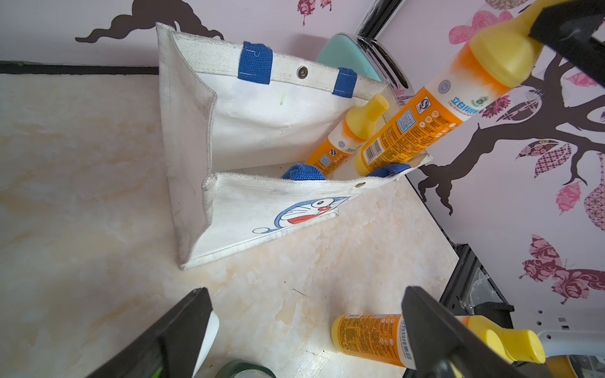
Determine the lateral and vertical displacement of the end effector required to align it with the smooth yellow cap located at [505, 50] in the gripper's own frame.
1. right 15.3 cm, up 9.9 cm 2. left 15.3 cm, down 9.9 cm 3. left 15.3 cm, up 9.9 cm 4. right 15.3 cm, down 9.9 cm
1
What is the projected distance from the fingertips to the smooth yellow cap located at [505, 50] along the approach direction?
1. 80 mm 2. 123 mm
2
